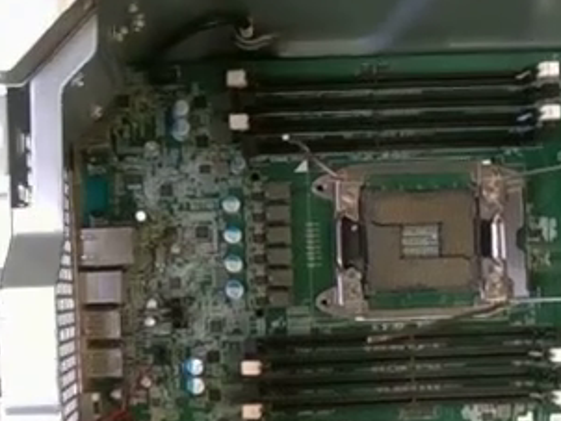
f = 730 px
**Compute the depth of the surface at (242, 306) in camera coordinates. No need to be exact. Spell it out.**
Thirty-six centimetres

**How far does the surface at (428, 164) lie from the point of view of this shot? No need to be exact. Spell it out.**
Thirty-seven centimetres

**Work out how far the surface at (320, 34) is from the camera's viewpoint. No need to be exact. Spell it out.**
Thirty-six centimetres

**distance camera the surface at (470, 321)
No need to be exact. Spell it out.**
Thirty-six centimetres

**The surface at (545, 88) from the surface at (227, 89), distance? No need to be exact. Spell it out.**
Fifteen centimetres

